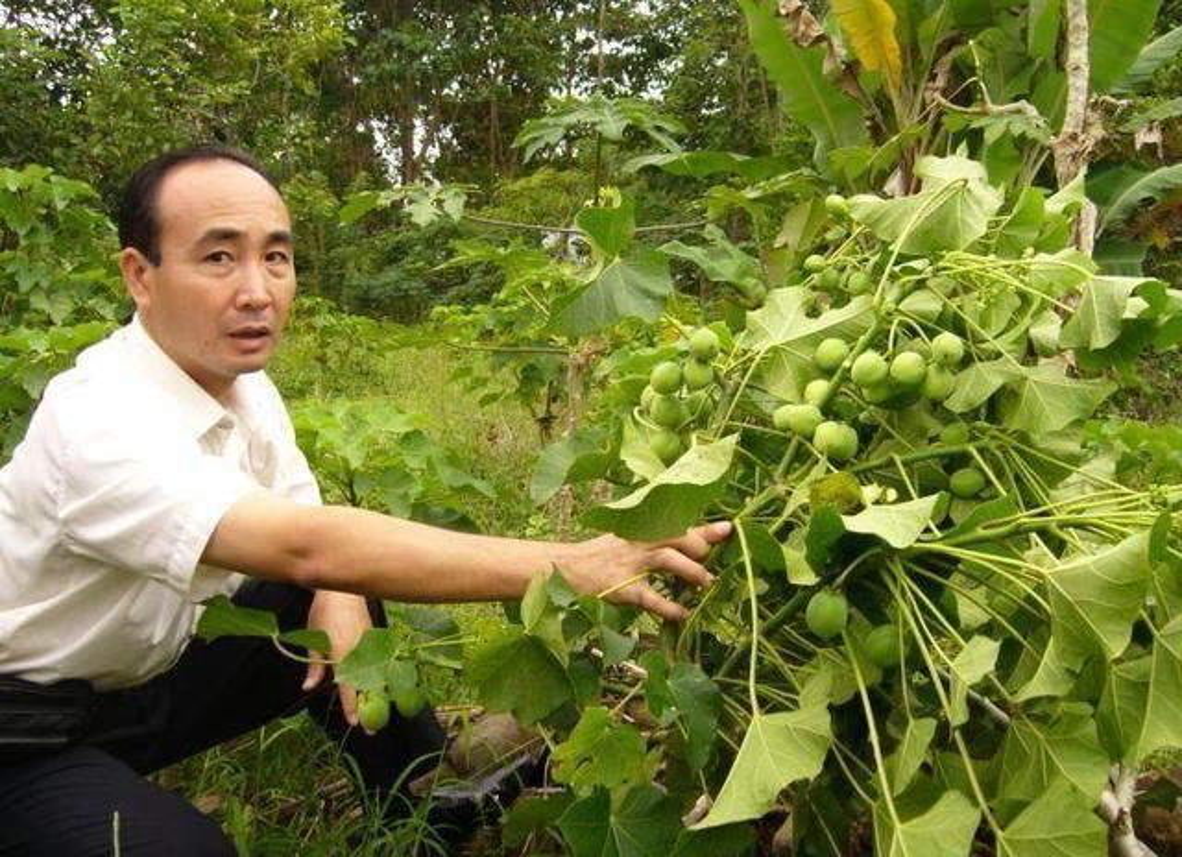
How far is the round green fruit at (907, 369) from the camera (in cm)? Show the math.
Edge pixels: (888, 369), (927, 369)
Physical span ≈ 4.3 cm
Span in the image = 927 - 888 = 39 px
Focal length ≈ 1100 px
Depth = focal length · physical span / span in the image = 1100 · 4.3 / 39 = 121.3 cm
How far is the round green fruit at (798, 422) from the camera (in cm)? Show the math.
Edge pixels: (772, 419), (823, 419)
Physical span ≈ 5.9 cm
Span in the image = 823 - 772 = 51 px
Depth = focal length · physical span / span in the image = 1100 · 5.9 / 51 = 127.3 cm
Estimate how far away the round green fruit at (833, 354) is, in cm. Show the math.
Edge pixels: (813, 354), (849, 354)
Physical span ≈ 4.2 cm
Span in the image = 849 - 813 = 36 px
Depth = focal length · physical span / span in the image = 1100 · 4.2 / 36 = 128.3 cm
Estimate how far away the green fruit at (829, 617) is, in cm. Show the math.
Edge pixels: (826, 589), (826, 639)
Physical span ≈ 5.3 cm
Span in the image = 639 - 589 = 50 px
Depth = focal length · physical span / span in the image = 1100 · 5.3 / 50 = 116.6 cm
